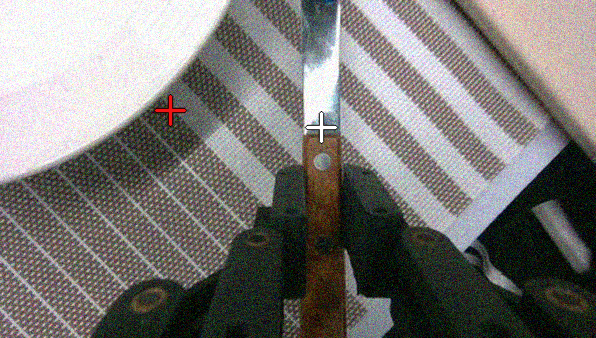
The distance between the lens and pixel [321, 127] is 4 in.
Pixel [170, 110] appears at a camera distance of 5 in.
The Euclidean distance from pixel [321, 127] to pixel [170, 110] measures 3 in.
